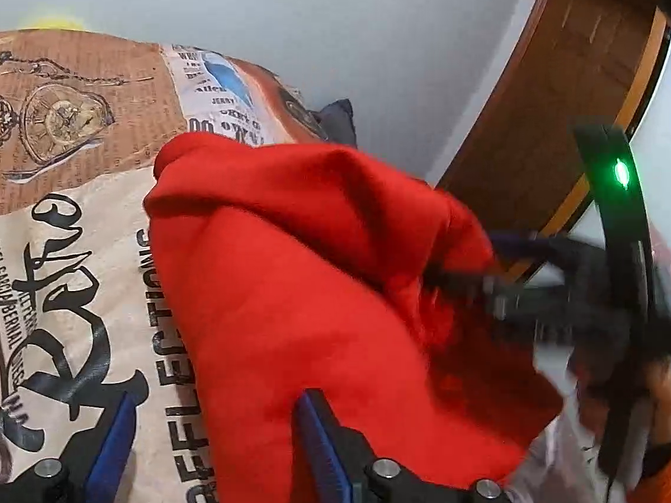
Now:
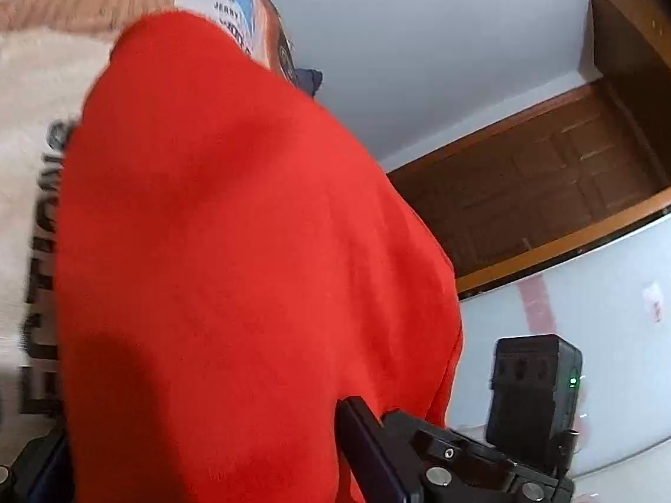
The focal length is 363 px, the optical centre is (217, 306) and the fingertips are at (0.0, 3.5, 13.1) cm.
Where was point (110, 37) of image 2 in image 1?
[149, 163]
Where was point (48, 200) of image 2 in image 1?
[149, 272]
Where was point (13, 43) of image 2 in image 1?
[88, 191]
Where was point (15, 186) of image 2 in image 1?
[128, 272]
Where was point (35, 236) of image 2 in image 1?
[147, 292]
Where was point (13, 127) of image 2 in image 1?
[112, 242]
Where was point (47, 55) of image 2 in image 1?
[114, 191]
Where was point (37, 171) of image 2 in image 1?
[138, 261]
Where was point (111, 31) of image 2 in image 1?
[149, 158]
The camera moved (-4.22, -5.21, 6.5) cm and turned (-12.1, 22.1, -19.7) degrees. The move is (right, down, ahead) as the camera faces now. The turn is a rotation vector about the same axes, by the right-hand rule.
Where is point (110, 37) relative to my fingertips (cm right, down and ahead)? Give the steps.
Same point in image 1: (149, 163)
Lens distortion: too large to triangulate
Estimated depth ≈ 19.5 cm
Right of the camera ≈ -7.6 cm
Down from the camera ≈ -18.9 cm
Offset = (right, down, depth) - fingertips = (-7.6, -18.9, 19.5) - (0.0, 3.5, 13.1) = (-7.6, -22.4, 6.4) cm
Between the fingers? no
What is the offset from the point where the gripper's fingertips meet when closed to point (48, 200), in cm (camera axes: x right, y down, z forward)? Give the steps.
Same point in image 1: (149, 272)
Lens distortion: too large to triangulate
Estimated depth ≈ 11.8 cm
Right of the camera ≈ -6.2 cm
Down from the camera ≈ -3.9 cm
Offset = (right, down, depth) - fingertips = (-6.2, -3.9, 11.8) - (0.0, 3.5, 13.1) = (-6.2, -7.4, -1.3) cm
Between the fingers? no
